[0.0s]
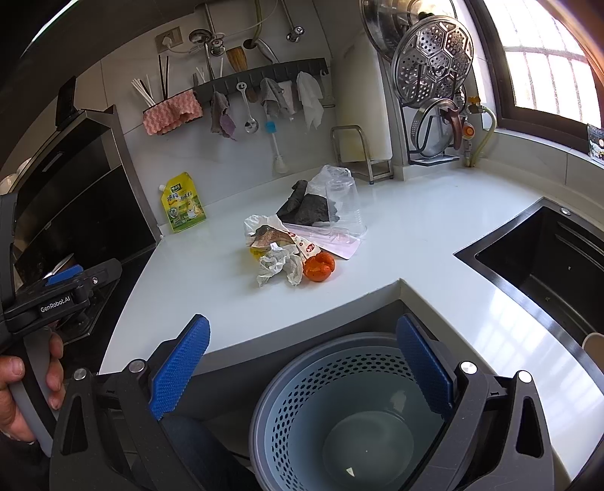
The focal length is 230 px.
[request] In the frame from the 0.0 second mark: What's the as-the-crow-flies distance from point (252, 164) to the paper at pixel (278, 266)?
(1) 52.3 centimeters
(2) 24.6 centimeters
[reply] (1)
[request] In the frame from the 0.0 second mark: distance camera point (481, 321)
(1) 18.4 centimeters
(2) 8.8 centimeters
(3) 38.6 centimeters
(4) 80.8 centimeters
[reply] (1)
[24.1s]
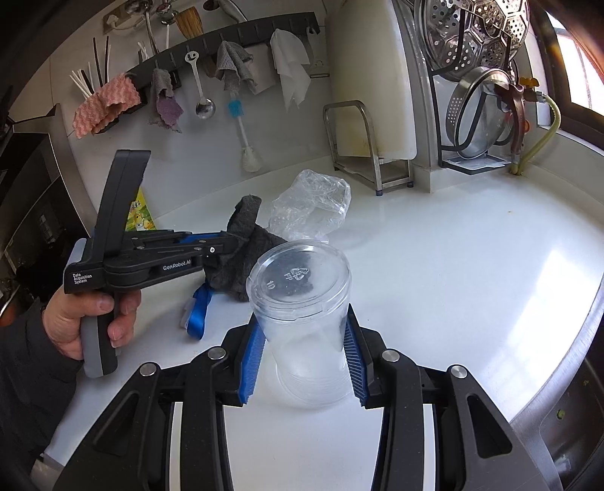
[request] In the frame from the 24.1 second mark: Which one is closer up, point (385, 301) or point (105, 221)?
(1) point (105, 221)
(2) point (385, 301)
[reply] (1)
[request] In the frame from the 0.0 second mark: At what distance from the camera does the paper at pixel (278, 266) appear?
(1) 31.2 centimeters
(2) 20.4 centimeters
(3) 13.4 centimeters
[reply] (1)
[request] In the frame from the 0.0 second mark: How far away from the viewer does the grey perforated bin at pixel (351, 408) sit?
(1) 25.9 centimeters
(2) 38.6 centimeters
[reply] (2)
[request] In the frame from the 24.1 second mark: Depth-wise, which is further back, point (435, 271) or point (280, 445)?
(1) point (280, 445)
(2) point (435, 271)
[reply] (2)
